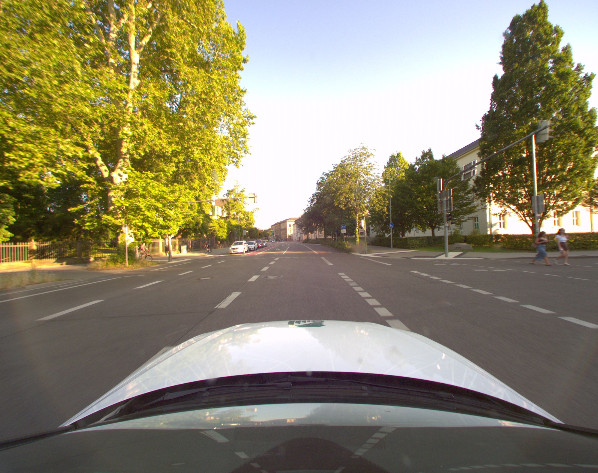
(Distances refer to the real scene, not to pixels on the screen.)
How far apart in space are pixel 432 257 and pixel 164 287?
1623 cm

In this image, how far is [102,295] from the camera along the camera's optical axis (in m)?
6.98

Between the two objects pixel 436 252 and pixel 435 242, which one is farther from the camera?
pixel 435 242

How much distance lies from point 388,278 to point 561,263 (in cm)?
977

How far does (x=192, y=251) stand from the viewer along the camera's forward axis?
3390 centimetres

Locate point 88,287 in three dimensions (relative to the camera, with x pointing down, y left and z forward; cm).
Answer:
(200, 825, 862)

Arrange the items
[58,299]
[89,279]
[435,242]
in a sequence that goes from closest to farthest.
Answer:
[58,299] → [89,279] → [435,242]

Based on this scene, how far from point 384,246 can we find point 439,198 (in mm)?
12818

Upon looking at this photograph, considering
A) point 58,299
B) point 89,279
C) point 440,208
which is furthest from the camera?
point 440,208

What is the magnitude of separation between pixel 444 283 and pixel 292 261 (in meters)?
9.54

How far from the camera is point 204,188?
2407cm

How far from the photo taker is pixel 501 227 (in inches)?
1196

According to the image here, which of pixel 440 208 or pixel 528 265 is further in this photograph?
pixel 440 208

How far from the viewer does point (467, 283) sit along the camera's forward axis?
22.8 feet

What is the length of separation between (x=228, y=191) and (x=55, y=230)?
48.0 meters

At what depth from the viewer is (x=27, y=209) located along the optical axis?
76.7 ft

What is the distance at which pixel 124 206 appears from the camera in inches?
636

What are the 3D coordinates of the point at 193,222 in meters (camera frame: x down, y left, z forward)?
(-1.85, 16.09, 32.77)

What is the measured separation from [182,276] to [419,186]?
23.5 metres

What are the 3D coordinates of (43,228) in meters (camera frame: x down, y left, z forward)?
(-1.00, 39.91, 34.40)

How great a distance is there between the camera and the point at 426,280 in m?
7.47

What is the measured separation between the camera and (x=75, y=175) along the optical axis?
10.5 metres

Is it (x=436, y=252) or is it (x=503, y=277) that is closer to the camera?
(x=503, y=277)
